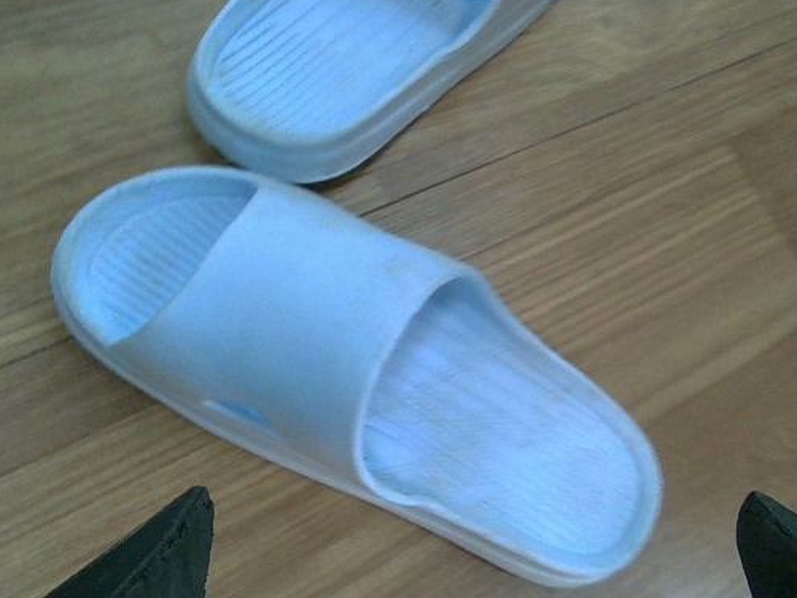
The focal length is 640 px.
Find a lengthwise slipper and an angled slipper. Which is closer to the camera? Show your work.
Lengthwise slipper: pixel (346, 58), depth ~ 26.0 cm
Angled slipper: pixel (346, 360), depth ~ 18.1 cm
Depths: 18.1 < 26.0
Closer: angled slipper
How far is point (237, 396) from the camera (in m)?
0.198
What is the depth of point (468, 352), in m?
0.242
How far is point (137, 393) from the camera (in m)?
0.227
